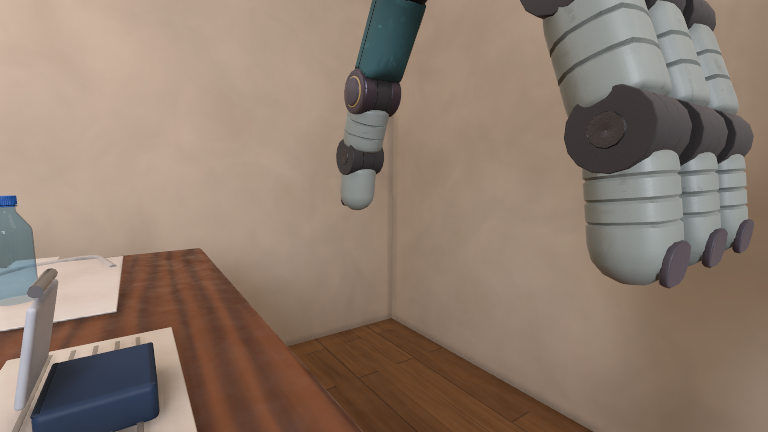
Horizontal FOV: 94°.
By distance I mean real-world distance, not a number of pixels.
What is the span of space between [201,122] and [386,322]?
165.3cm

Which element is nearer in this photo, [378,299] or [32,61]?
[32,61]

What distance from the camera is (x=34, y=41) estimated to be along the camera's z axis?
140.2 centimetres

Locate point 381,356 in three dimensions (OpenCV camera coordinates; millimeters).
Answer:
(-14, 783, 2011)

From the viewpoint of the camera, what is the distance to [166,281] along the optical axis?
0.891 meters

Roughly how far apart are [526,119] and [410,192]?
0.881 metres

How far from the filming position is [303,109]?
80.22 inches

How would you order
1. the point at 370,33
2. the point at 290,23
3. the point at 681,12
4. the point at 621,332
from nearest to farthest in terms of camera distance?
the point at 681,12 → the point at 370,33 → the point at 621,332 → the point at 290,23

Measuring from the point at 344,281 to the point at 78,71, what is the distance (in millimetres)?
1643

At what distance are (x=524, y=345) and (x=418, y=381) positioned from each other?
53.5 cm

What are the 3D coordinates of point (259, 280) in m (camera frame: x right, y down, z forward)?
(-0.687, 0.356, 1.992)

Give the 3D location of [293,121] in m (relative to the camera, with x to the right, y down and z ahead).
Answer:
(-0.505, -0.527, 2.012)

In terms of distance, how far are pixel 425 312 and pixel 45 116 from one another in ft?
6.736

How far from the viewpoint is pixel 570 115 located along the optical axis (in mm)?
114

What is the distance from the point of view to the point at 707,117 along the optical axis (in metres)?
0.119

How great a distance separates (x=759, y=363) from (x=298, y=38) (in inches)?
90.04

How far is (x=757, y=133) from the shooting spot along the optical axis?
100.5cm

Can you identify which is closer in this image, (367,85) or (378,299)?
(367,85)

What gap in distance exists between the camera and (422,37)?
2.106 metres

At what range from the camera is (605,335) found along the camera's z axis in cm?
137.0

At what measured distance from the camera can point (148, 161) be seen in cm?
164.9

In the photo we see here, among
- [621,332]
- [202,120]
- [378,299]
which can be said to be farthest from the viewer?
[378,299]

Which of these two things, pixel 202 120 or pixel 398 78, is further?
pixel 202 120
